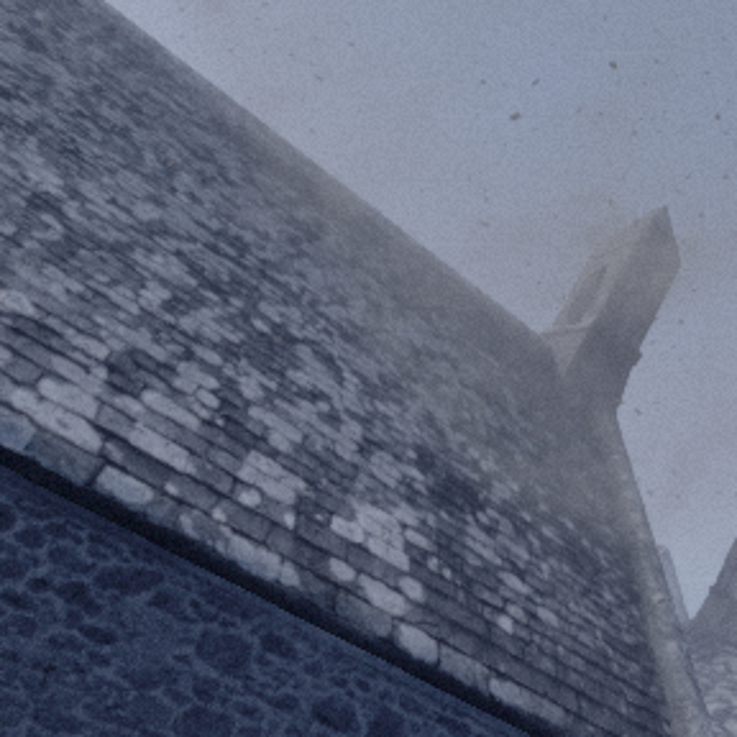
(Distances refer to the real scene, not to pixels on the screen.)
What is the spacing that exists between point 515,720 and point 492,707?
12.5 inches

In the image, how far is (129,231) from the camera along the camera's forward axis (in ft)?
32.5

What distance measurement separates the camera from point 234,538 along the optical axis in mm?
7497

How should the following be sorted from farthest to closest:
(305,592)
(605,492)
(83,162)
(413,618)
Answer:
(605,492)
(83,162)
(413,618)
(305,592)

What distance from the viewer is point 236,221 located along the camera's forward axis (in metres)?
11.6

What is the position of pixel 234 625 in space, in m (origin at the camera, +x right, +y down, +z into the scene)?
(-1.13, 2.31, 7.44)

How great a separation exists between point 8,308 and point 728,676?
953 inches

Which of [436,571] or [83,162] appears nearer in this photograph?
[436,571]

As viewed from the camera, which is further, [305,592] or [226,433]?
[226,433]

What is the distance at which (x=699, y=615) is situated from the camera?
29307 mm

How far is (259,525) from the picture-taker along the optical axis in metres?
7.81

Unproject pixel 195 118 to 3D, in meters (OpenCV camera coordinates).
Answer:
(-2.44, -3.70, 13.31)

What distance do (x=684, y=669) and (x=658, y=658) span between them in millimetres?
354

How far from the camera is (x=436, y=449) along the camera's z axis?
10637 millimetres

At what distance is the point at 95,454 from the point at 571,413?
360 inches

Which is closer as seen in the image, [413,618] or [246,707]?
[246,707]

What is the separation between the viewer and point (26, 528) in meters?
7.03

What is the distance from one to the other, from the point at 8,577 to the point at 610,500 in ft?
29.3

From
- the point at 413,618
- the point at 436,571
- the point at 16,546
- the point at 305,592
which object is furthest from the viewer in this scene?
the point at 436,571

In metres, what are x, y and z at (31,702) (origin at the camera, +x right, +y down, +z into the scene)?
(-2.60, 2.69, 6.92)

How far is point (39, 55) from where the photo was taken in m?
11.6

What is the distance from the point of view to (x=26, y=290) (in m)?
8.25

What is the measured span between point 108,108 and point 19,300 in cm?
456
